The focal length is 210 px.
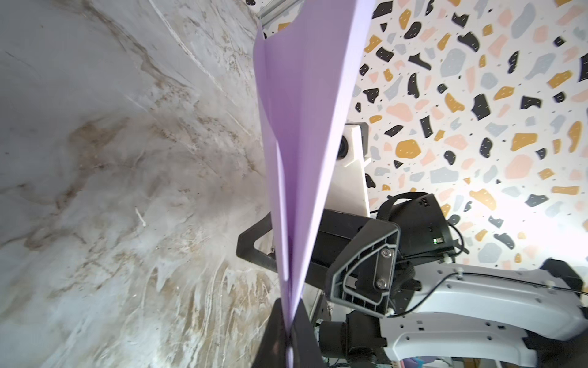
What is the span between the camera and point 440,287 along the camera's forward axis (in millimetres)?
258

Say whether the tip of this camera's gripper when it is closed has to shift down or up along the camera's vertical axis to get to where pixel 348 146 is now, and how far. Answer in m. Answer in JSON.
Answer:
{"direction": "up", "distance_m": 0.088}

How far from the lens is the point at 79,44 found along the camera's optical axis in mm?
185

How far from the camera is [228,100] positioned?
36.7 cm

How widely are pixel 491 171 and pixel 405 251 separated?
55.3 centimetres

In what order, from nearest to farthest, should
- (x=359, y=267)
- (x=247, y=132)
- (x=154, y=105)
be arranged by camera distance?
(x=359, y=267), (x=154, y=105), (x=247, y=132)

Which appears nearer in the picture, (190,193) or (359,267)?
(359,267)

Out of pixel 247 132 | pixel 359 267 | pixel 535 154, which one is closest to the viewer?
pixel 359 267

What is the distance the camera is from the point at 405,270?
0.795ft

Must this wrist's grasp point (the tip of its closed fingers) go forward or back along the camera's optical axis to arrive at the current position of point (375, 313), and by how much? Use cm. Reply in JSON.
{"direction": "forward", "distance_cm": 5.1}

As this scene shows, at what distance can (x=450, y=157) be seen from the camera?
1.913ft

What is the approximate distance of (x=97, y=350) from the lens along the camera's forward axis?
0.498 ft

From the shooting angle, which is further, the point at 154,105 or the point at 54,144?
the point at 154,105

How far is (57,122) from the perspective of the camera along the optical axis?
0.526 ft

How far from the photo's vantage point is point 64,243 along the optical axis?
0.149 meters

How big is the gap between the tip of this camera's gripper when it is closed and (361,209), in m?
0.130

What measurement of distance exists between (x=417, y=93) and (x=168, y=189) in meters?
0.649

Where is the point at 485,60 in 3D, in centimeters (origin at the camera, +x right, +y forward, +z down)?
(48.8, 51.4, -31.0)

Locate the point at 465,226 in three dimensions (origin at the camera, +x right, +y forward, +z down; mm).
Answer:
(518, 608, 89)

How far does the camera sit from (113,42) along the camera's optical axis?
0.212 meters

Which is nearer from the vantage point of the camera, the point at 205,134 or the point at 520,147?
the point at 205,134

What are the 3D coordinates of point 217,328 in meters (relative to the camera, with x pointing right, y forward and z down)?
(-0.086, 0.246, 0.150)

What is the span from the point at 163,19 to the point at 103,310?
32.5 cm

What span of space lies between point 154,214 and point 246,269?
15.2 cm

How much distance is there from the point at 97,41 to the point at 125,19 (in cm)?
5.3

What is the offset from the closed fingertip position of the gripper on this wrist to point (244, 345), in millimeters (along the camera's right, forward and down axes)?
(-60, 184, 139)

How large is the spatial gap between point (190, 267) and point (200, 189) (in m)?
0.089
